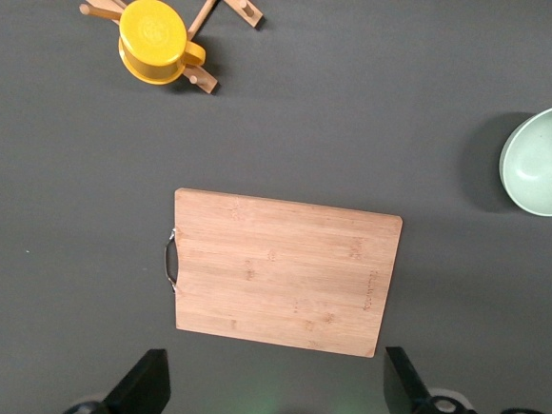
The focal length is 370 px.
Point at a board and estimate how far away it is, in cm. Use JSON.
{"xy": [275, 271], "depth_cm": 56.4}
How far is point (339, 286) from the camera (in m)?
0.563
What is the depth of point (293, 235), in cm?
54.2
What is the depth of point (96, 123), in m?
0.527
